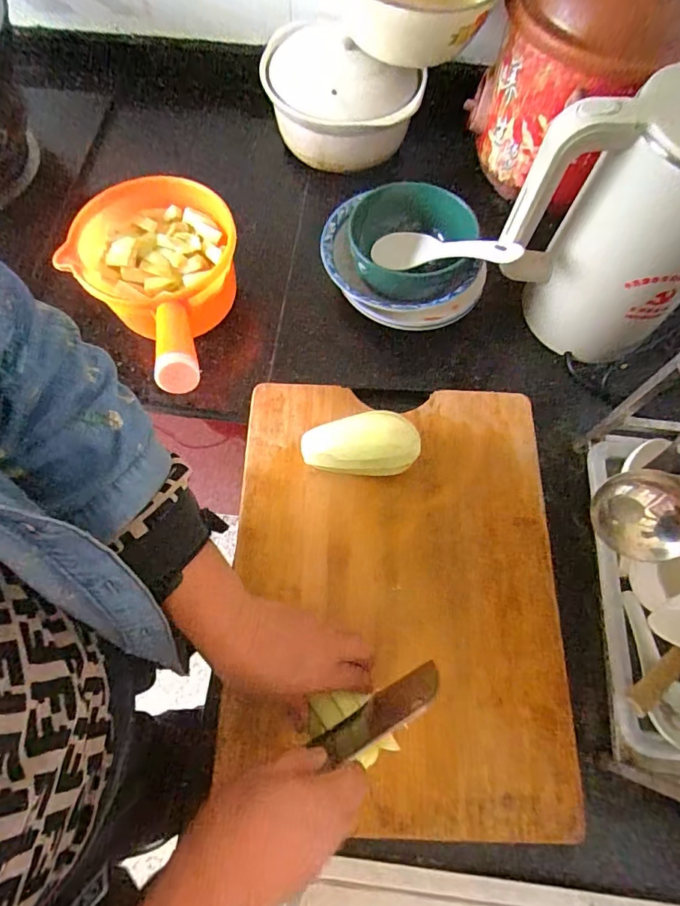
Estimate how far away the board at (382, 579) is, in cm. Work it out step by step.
Opposite edges: (437, 391), (437, 842)
Real size across the line of sight ≈ 42.3 cm
Size in the image = 842 - 391 = 451 px
Focal length ≈ 490 px
Distance from the camera = focal length * real size / size in the image = 490 * 42.3 / 451 = 46.0 cm
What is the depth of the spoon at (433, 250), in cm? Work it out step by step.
Opposite edges: (370, 251), (524, 251)
Real size across the line of sight ≈ 16.5 cm
Size in the image = 524 - 370 = 154 px
Distance from the camera = focal length * real size / size in the image = 490 * 16.5 / 154 = 52.5 cm
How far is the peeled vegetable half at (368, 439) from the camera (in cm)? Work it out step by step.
Opposite edges: (299, 443), (421, 443)
Real size across the line of sight ≈ 11.6 cm
Size in the image = 421 - 299 = 122 px
Distance from the camera = focal length * real size / size in the image = 490 * 11.6 / 122 = 46.6 cm
